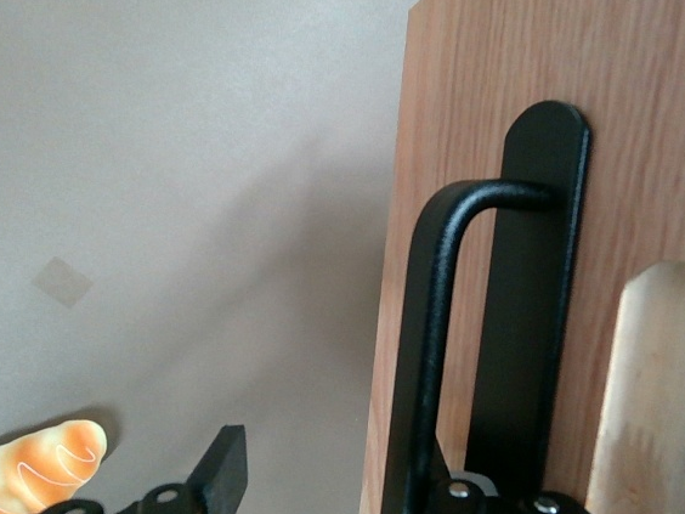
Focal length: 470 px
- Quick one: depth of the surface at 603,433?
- 10.2 centimeters.
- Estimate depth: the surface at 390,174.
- 38.3 centimeters.
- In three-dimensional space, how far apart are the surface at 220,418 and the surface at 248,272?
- 11.7 centimeters.
